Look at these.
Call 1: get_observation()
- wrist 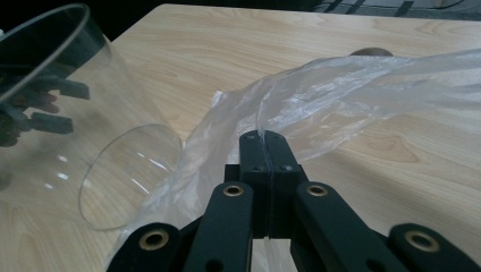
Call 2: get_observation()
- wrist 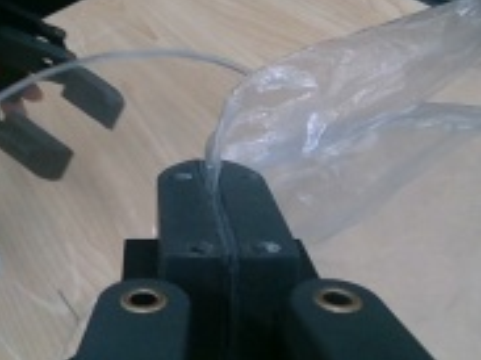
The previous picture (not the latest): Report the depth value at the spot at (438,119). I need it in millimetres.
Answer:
207 millimetres
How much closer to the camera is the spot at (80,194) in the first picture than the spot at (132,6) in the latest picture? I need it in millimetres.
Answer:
281 millimetres
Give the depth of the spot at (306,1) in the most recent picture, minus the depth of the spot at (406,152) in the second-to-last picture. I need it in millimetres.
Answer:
338 millimetres
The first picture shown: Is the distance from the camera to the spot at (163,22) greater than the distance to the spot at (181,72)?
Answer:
yes
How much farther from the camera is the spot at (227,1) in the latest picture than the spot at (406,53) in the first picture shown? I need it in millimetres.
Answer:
293 millimetres
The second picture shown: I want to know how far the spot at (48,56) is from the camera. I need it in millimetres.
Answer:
324 millimetres
